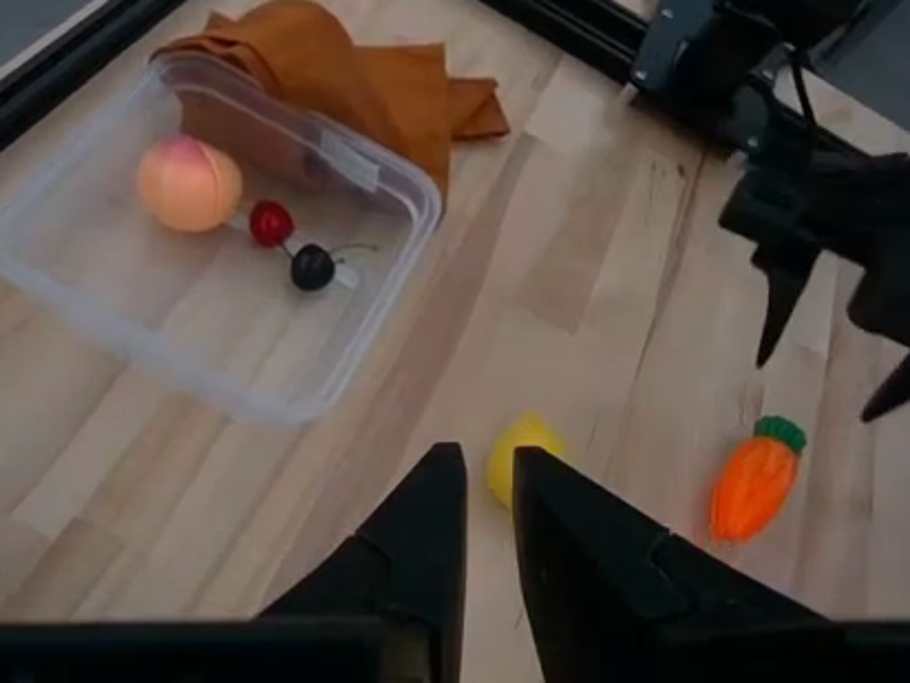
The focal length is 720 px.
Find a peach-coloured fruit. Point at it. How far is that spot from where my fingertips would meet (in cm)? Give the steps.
Where the fingertips would meet: at (493, 488), depth ≈ 11.0 cm
Peach-coloured fruit: at (193, 184), depth ≈ 36.6 cm
Ahead = object depth − fingertip depth = 36.6 − 11.0 = 25.6 cm
Right of the fingertips ≈ -13.0 cm
Down from the fingertips ≈ -11.1 cm
Distance = √(ahead² + right² + down²) = √(25.6² + (-13.0)² + (-11.1)²) = 30.8 cm
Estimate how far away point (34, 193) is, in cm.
31.0
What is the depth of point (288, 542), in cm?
34.1
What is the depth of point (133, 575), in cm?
31.3
